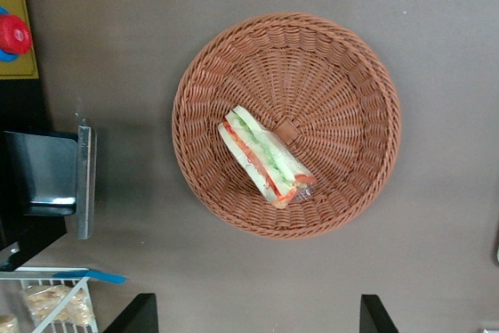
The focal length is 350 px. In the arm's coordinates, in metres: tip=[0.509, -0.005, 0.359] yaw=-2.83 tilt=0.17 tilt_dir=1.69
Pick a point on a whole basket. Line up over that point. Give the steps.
Whole basket: at (299, 70)
Spot straight below the gripper: (282, 157)
Error right in the image ≈ 0.020 m
Error up in the image ≈ 0.100 m
Image right, in the arm's axes = (cos(yaw), sin(yaw)) = (cos(-2.83), sin(-2.83)) = (-0.952, -0.307)
Image up, in the arm's axes = (-sin(yaw), cos(yaw)) = (0.307, -0.952)
Move = error right * image right + error up * image up = 0.020 * (-0.952, -0.307) + 0.100 * (0.307, -0.952) = (0.012, -0.101) m
New position = tip + move = (0.509, -0.005) + (0.012, -0.101) = (0.521, -0.106) m
Length of the move = sqrt(0.012^2 + (-0.101)^2) = 0.102 m
Lined up to begin with (within 0.02 m)? 0.102 >= 0.02, so no
